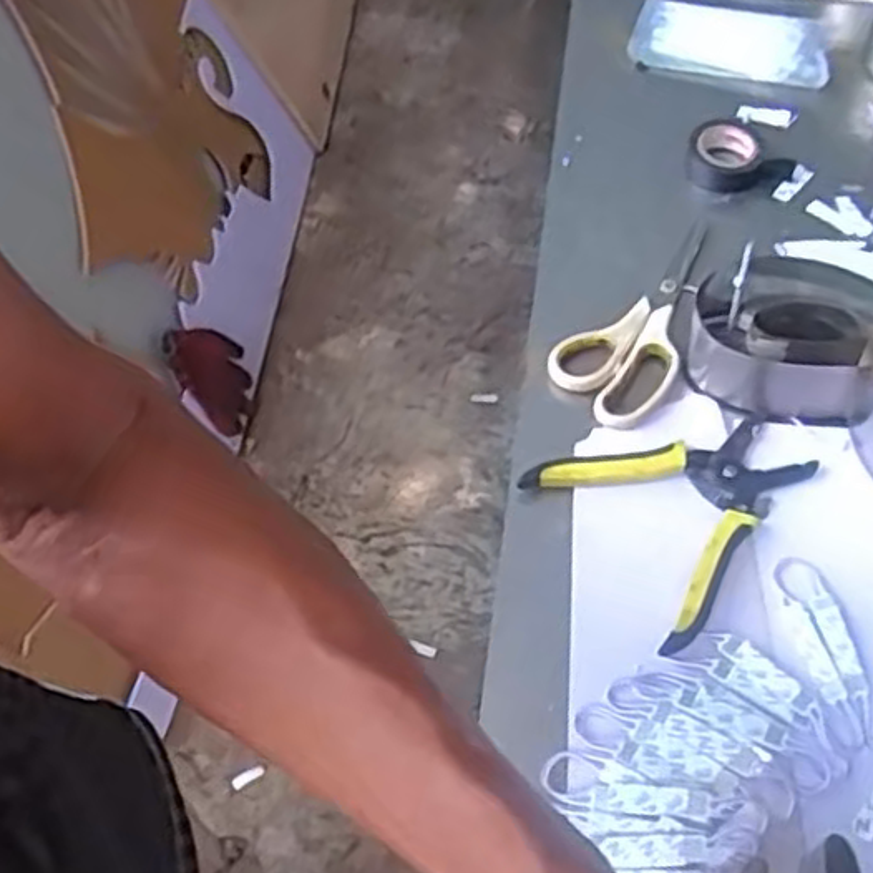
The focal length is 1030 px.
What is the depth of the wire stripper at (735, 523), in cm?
59.6
